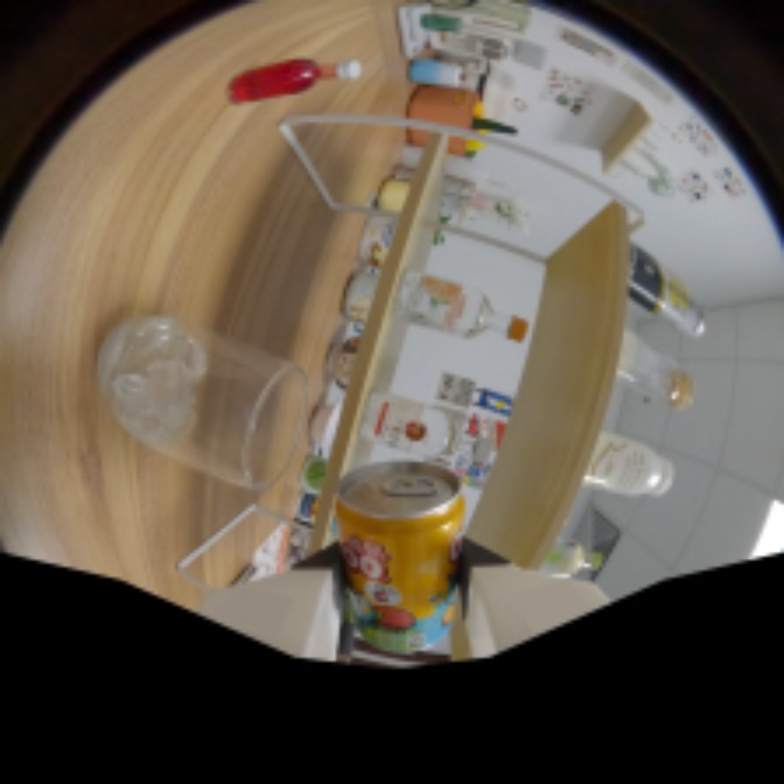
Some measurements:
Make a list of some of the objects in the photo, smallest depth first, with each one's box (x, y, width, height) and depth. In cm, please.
clear glass with ice: [98, 315, 210, 175], 10.6 cm
clear glass bottle: [584, 430, 92, 67], 19.4 cm
clear glass bottle: [396, 273, 132, 70], 19.6 cm
clear glass bottle: [360, 392, 109, 66], 21.0 cm
wooden two-tier shelf: [312, 133, 318, 434], 23.9 cm
small spice jar: [360, 217, 36, 53], 55.1 cm
small spice jar: [343, 270, 35, 52], 58.1 cm
small spice jar: [329, 336, 31, 52], 59.9 cm
small spice jar: [308, 399, 35, 59], 63.5 cm
small spice jar: [301, 455, 25, 42], 65.7 cm

